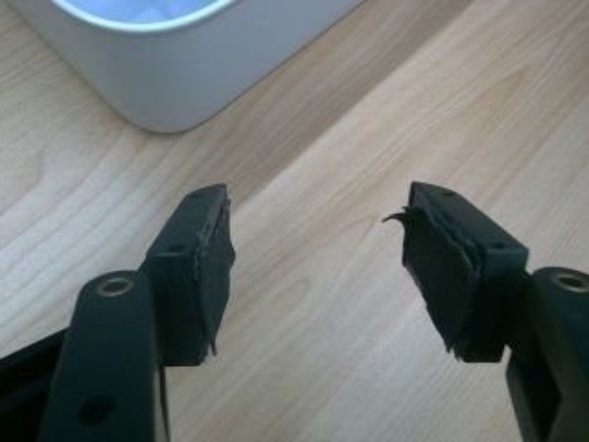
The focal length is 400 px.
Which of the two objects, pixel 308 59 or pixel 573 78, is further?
pixel 573 78

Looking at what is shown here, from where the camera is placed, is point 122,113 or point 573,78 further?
point 573,78

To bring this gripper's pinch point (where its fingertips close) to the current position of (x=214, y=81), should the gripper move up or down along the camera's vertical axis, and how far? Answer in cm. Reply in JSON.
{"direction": "up", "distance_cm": 5.5}

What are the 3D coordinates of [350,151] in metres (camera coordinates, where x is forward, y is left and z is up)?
(0.214, -0.030, 0.037)

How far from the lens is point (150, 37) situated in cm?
12.4

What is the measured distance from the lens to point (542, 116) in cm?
24.3

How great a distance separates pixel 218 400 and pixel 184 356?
99 mm

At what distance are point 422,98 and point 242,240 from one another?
0.134m

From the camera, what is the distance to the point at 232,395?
17.1 cm

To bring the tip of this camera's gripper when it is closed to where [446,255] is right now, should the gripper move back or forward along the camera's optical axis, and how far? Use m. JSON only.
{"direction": "back", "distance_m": 0.021}

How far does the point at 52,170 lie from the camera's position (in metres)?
0.184

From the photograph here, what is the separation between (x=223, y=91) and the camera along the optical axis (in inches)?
7.28

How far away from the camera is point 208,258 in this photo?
3.34 inches

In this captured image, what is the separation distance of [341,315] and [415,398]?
0.164ft

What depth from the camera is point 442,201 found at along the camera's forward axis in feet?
0.317

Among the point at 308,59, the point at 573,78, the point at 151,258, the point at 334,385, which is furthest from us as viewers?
the point at 573,78

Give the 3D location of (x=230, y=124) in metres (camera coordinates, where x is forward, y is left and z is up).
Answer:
(0.207, 0.033, 0.050)

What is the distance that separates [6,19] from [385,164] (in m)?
0.210

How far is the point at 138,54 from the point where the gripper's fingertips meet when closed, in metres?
0.079

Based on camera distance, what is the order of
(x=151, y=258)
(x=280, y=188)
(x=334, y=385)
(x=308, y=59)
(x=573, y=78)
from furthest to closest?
(x=573, y=78), (x=308, y=59), (x=280, y=188), (x=334, y=385), (x=151, y=258)

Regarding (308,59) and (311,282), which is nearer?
(311,282)

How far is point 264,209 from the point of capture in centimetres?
19.7

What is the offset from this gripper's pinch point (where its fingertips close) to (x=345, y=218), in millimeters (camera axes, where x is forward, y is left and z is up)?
(95, -22, -3)

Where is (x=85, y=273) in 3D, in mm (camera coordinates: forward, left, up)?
(174, 92, -23)

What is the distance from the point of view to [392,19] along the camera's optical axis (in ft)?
0.805

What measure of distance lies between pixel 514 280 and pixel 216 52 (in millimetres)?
129

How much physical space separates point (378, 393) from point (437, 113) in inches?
6.11
